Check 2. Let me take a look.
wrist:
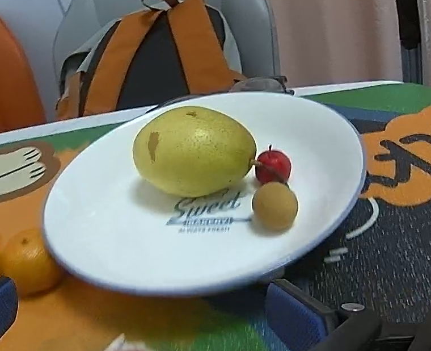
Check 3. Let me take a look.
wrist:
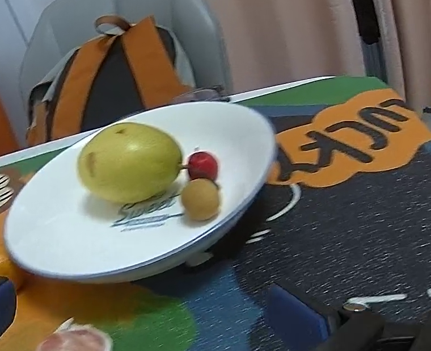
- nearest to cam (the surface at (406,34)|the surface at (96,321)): the surface at (96,321)
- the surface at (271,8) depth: 140.7 cm
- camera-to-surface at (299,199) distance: 28.2 cm
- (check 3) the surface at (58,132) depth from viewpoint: 70.6 cm
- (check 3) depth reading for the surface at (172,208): 30.4 cm
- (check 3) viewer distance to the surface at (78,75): 74.1 cm
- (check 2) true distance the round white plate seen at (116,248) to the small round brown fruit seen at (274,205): 10.0 cm
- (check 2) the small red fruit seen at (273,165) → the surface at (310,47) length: 128.0 cm
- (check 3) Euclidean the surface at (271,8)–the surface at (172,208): 128.2 cm
